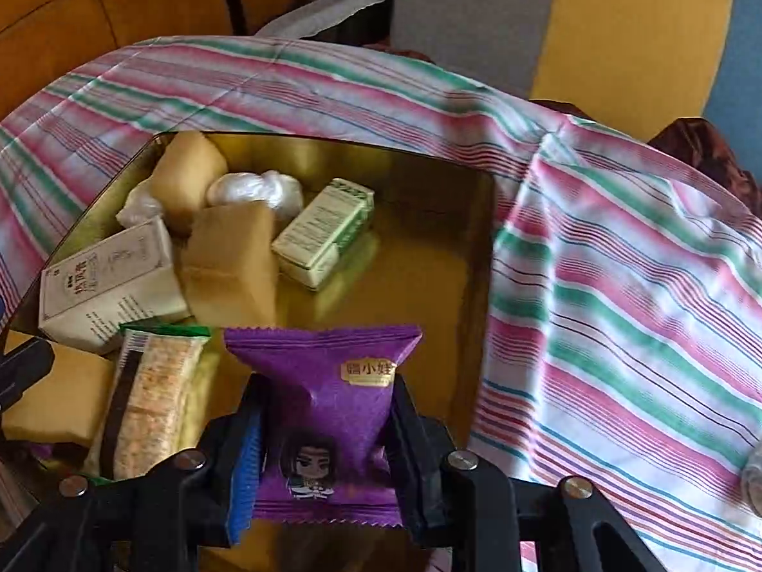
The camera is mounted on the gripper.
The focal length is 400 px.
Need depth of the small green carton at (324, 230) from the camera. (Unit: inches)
around 9.5 in
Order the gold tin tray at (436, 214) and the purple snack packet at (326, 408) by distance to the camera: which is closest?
the purple snack packet
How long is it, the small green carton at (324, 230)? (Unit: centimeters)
around 7.7 cm
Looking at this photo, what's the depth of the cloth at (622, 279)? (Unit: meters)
around 0.228 m
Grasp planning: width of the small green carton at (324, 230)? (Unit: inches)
around 1.4 in
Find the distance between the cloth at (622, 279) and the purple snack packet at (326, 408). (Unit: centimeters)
around 25.6 cm
